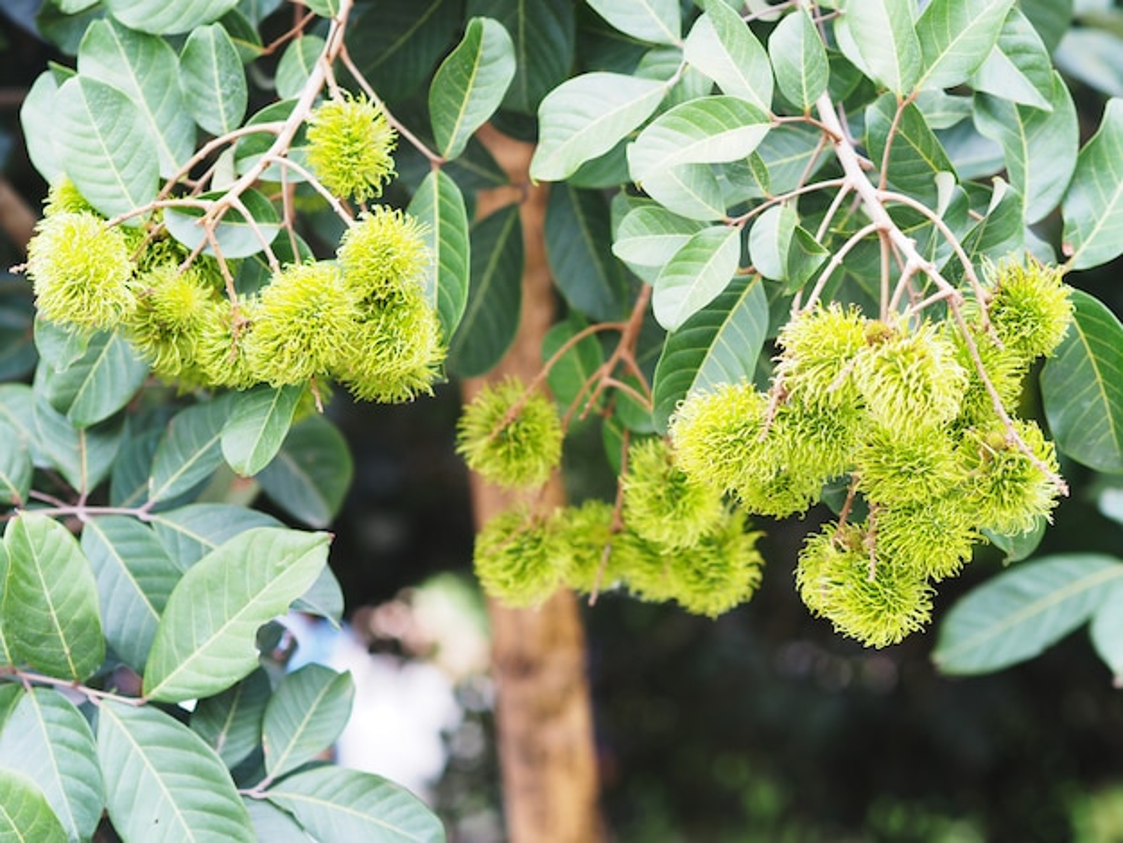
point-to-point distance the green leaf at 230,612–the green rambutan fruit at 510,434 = 13.6 cm
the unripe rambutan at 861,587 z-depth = 60.7 cm
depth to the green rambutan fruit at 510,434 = 73.9 cm
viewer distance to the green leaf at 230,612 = 68.1 cm
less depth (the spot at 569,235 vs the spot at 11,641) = the spot at 11,641
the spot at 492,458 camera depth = 74.0 cm
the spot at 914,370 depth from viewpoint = 55.6 cm
